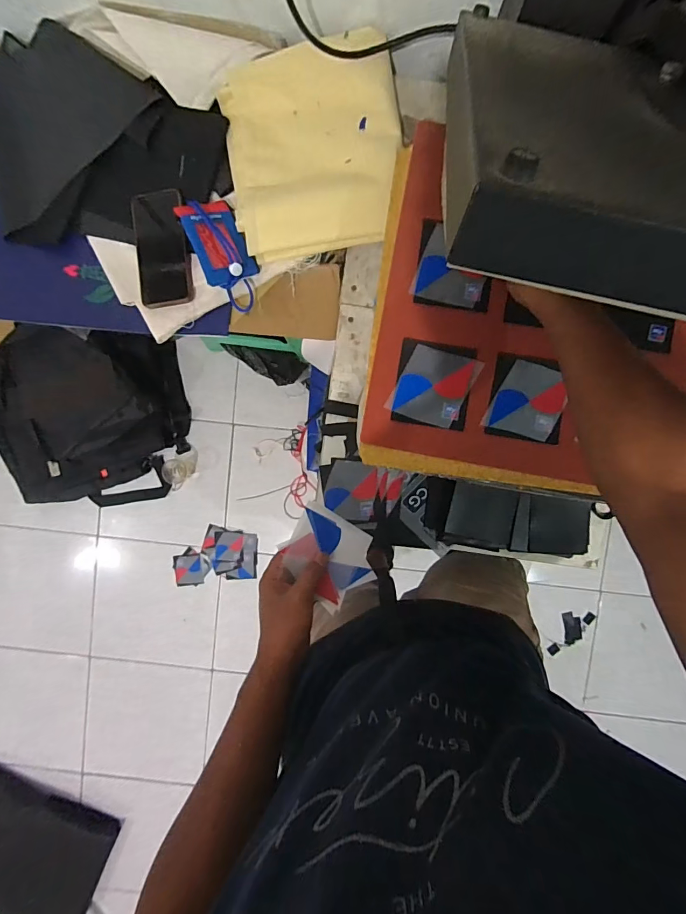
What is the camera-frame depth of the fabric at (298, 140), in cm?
57.7
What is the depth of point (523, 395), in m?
0.49
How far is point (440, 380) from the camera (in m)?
0.49
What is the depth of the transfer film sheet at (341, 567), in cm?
49.6
